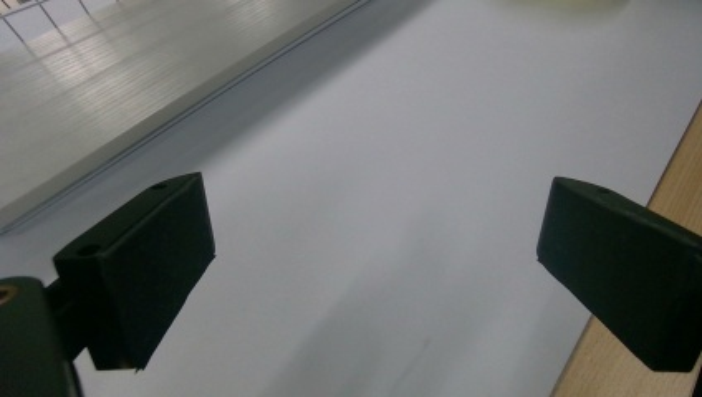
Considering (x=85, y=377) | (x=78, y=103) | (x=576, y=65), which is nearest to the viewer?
(x=85, y=377)

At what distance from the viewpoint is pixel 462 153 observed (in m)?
0.20

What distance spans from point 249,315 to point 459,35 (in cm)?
24.6

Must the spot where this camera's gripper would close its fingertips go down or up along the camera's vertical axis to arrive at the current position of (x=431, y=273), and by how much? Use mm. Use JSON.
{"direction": "down", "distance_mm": 32}

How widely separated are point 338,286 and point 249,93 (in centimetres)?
15.0

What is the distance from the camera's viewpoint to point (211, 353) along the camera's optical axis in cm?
14.5

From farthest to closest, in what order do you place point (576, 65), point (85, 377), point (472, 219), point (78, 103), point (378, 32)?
point (378, 32) → point (576, 65) → point (78, 103) → point (472, 219) → point (85, 377)

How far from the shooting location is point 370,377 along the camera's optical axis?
138 mm

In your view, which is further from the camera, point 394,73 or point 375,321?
point 394,73

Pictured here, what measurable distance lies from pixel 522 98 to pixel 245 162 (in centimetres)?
17.7

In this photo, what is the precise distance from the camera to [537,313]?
0.15 meters

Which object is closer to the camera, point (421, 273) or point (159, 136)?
point (421, 273)

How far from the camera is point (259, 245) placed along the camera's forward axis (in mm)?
173

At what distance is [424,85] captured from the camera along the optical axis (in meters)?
0.24

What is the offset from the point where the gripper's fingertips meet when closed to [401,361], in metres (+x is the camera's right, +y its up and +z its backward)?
(0.010, -0.062, -0.029)

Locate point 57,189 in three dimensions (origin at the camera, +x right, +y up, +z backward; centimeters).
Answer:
(-15.4, 0.5, -18.7)

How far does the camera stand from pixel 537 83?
9.37 inches

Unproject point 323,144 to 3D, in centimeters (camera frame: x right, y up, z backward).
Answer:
(-1.6, 3.2, -21.1)

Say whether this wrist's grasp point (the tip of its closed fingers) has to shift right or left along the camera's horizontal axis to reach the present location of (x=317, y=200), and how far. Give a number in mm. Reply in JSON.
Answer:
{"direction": "left", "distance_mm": 28}

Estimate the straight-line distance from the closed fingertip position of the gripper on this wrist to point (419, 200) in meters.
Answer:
0.08

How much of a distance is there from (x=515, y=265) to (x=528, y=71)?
151 mm

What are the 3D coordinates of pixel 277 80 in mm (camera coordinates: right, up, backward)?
(-51, 82, -248)

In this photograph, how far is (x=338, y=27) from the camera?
0.933 ft

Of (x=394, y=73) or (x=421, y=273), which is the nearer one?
(x=421, y=273)

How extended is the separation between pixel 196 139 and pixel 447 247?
0.16 meters

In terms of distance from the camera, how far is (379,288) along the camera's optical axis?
0.16 metres

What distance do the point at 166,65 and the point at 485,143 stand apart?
0.692 feet
